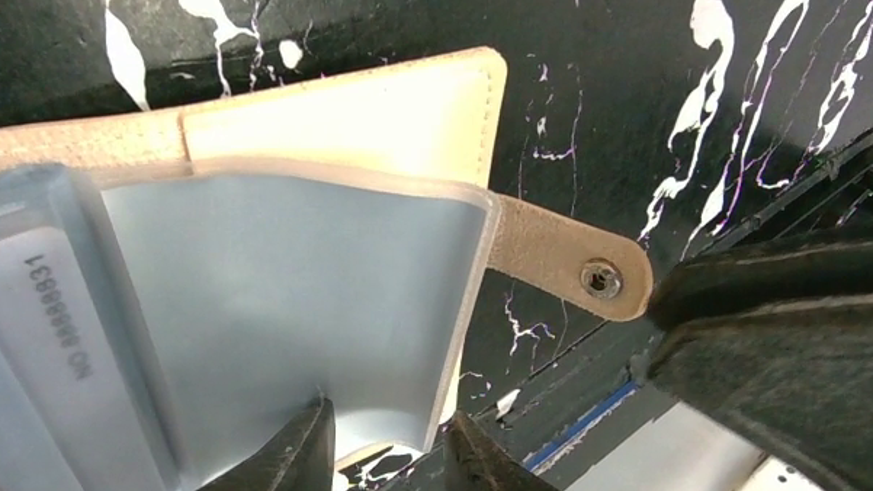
* **required lateral move for the black bulk at pixel x=835, y=363:** right
* **the pale credit card at pixel x=57, y=336 left or right of hand:** left
